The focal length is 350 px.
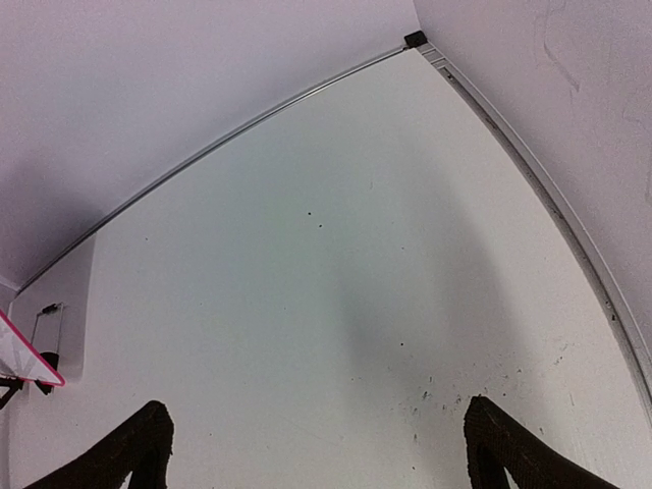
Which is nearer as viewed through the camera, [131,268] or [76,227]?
[131,268]

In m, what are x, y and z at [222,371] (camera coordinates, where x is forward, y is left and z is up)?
(0.328, 0.096, -0.127)

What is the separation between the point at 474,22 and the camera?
27.5 centimetres

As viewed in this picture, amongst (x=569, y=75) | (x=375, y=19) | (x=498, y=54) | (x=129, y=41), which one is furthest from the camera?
(x=375, y=19)

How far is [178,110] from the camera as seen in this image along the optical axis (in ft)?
1.570

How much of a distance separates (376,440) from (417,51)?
458mm

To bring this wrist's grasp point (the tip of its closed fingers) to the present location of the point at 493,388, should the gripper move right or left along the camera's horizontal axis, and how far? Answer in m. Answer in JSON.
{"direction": "right", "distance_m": 0.127}

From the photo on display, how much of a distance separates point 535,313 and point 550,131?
0.501 feet

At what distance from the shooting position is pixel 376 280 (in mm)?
304

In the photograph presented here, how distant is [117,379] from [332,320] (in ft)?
1.010

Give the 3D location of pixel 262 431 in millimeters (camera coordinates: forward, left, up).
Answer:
(282, 51, -167)

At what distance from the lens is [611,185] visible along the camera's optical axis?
7.36 inches

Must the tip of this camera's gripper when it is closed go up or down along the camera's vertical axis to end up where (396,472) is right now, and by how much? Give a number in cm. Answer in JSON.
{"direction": "down", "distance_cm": 12.1}

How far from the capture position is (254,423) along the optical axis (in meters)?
0.288

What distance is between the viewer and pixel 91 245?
0.565 meters

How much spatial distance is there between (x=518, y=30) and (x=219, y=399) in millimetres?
424

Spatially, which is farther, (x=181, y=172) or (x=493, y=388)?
(x=181, y=172)

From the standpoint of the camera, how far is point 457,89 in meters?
0.361

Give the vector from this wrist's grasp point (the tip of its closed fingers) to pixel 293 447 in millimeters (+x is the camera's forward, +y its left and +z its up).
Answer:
(170, 23, -121)

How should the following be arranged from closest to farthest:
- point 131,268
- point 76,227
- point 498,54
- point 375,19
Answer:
1. point 498,54
2. point 375,19
3. point 131,268
4. point 76,227

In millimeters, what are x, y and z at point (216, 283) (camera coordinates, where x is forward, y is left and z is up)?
(381, 115, -44)

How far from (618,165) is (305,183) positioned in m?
0.308

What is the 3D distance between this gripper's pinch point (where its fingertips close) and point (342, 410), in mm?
190

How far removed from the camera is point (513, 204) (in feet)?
0.909

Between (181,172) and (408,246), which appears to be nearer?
(408,246)

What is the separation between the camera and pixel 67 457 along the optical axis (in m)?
0.366

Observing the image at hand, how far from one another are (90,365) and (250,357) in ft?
0.980
